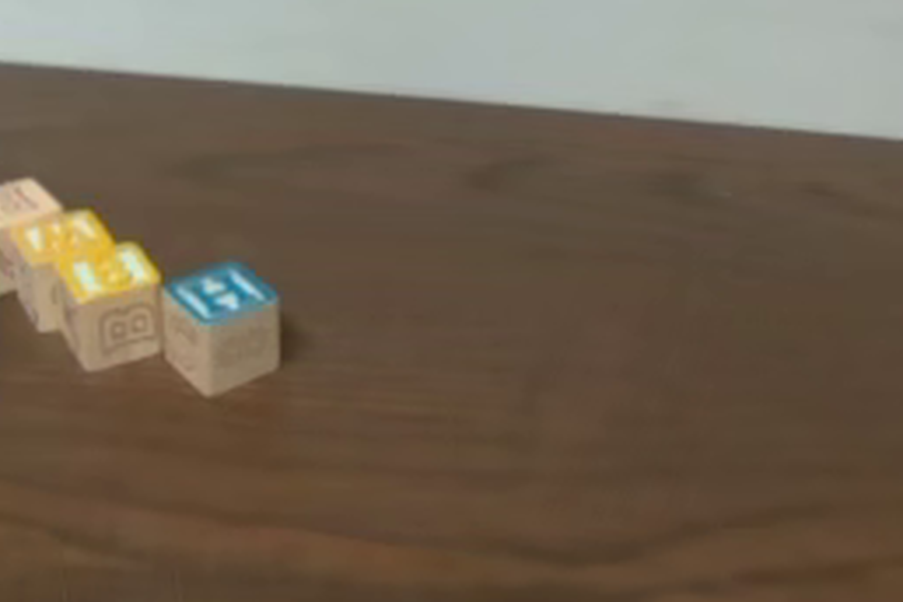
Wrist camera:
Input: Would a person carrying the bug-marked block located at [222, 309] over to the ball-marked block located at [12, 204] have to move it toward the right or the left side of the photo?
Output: Left
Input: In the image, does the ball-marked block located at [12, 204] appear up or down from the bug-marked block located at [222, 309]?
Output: Up
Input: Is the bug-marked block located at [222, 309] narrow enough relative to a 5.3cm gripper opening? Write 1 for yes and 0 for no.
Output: 1
